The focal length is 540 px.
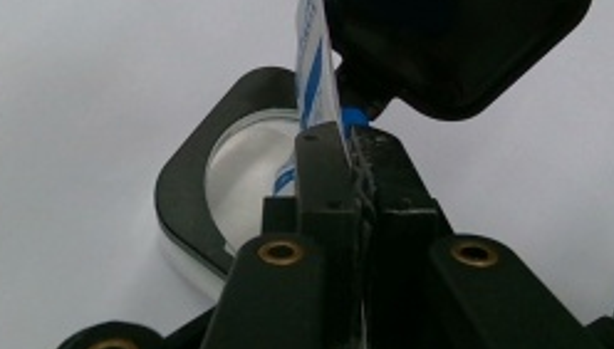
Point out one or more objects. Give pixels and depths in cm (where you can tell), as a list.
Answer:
- pinched bag (318, 75)
- container (199, 186): 17.3 cm

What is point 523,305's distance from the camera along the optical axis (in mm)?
67

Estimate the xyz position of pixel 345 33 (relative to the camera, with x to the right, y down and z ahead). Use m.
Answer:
(0.013, -0.048, 0.183)

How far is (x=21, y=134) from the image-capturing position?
243 millimetres

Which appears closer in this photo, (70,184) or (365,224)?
(365,224)

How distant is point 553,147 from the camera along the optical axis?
313 mm

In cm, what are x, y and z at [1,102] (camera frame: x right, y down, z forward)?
(-14.3, -3.4, 24.6)

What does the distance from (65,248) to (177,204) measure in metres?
0.094

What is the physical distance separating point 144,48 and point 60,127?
58 millimetres

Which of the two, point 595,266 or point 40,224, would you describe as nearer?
point 40,224

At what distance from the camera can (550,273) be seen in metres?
0.288

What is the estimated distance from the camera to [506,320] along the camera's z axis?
6.4 centimetres

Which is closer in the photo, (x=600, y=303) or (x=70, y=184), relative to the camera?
(x=70, y=184)

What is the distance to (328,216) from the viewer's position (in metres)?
0.084

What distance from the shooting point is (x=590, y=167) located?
0.315 meters

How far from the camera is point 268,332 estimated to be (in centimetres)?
6.1

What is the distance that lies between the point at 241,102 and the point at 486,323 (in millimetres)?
136

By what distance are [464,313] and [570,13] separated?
0.368 feet
